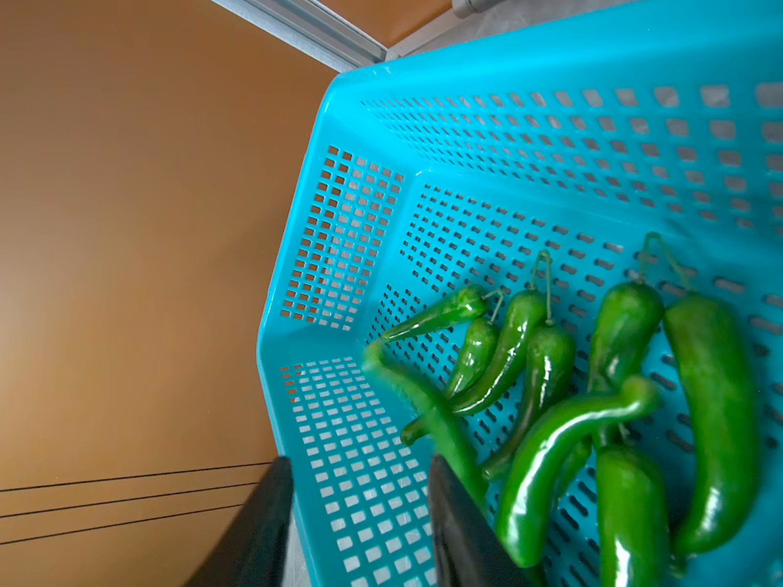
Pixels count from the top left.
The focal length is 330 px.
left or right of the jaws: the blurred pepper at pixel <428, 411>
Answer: right
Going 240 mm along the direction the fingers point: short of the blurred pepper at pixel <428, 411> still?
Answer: no
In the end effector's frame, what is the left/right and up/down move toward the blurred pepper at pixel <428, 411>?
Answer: 45 mm right; 77 mm down
